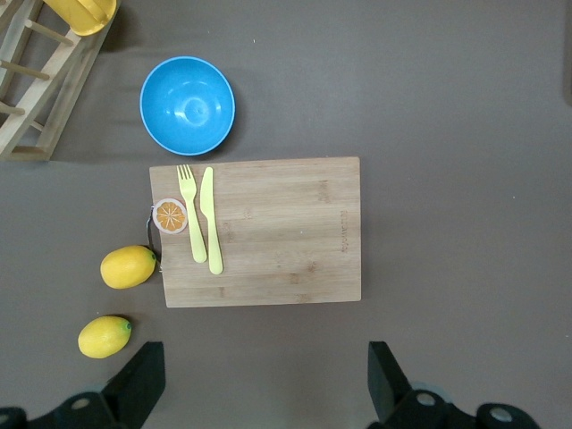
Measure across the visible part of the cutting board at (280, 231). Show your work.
Physical size ≈ 32.3 cm
Edges: (160, 236), (359, 229)
Size in the image = √((359 - 160)² + (236 - 229)²) = 199 px
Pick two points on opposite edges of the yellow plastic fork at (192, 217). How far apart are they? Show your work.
Physical size ≈ 15.9 cm
Edges: (184, 164), (200, 262)
Size in the image = √((200 - 184)² + (262 - 164)²) = 99 px
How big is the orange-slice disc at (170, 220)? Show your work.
Physical size ≈ 5.6 cm
Edges: (170, 198), (170, 233)
Size in the image = 233 - 198 = 35 px
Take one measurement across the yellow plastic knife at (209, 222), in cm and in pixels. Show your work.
Physical size ≈ 16.7 cm
Edges: (204, 171), (215, 273)
Size in the image = √((215 - 204)² + (273 - 171)²) = 103 px
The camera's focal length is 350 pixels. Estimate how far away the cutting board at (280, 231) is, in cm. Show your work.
Distance = focal length · physical size / size in the image = 350 · 32.3 / 199 = 56.8 cm
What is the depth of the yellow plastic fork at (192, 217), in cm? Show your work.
Distance = focal length · physical size / size in the image = 350 · 15.9 / 99 = 56.2 cm
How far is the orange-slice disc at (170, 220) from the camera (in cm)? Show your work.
Distance = focal length · physical size / size in the image = 350 · 5.6 / 35 = 56.0 cm
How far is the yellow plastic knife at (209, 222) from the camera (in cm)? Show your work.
Distance = focal length · physical size / size in the image = 350 · 16.7 / 103 = 56.7 cm
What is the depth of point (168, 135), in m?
0.512
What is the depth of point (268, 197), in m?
0.548
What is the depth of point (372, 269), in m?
0.582
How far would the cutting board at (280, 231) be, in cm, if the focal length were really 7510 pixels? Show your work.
Distance = focal length · physical size / size in the image = 7510 · 32.3 / 199 = 1219.0 cm
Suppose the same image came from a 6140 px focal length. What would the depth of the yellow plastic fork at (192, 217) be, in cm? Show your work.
Distance = focal length · physical size / size in the image = 6140 · 15.9 / 99 = 986.1 cm
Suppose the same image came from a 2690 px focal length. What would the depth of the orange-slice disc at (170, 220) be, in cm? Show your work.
Distance = focal length · physical size / size in the image = 2690 · 5.6 / 35 = 430.4 cm
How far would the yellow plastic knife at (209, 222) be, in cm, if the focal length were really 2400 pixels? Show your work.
Distance = focal length · physical size / size in the image = 2400 · 16.7 / 103 = 389.1 cm
